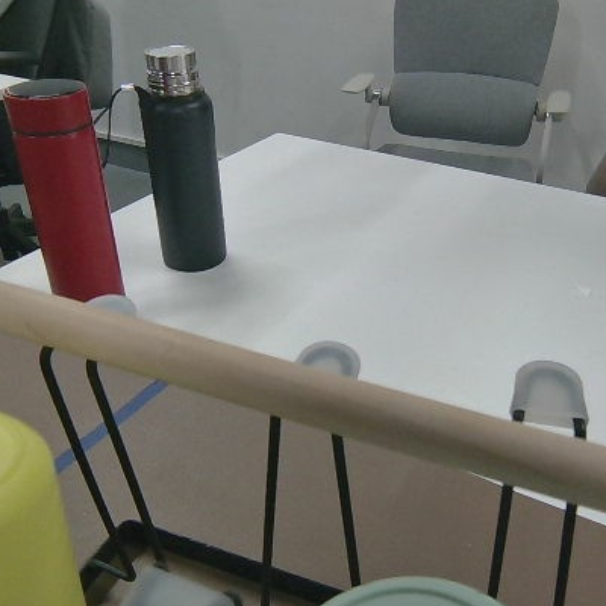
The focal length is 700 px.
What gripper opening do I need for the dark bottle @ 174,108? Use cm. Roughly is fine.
7 cm
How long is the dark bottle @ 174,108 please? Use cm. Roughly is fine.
23 cm
